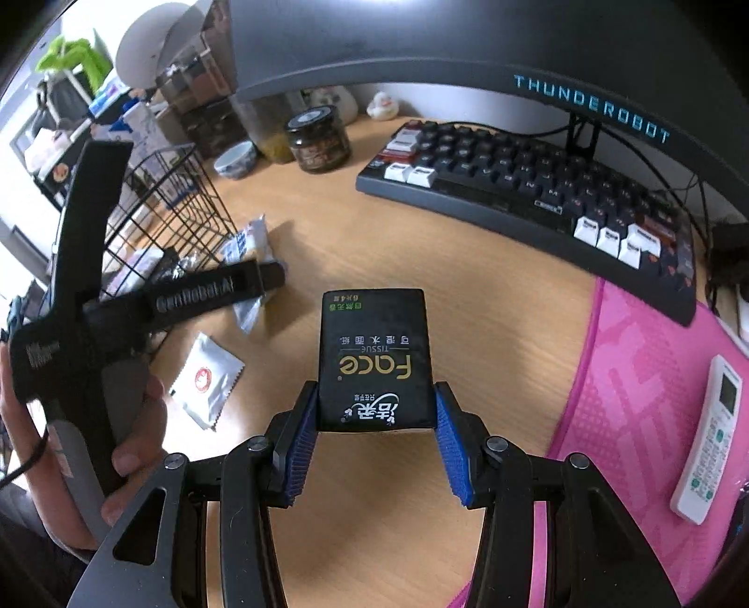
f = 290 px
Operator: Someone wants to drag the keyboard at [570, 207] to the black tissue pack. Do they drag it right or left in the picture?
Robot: left
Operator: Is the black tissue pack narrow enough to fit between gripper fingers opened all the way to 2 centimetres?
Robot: no
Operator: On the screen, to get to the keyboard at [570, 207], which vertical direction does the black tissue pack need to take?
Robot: up
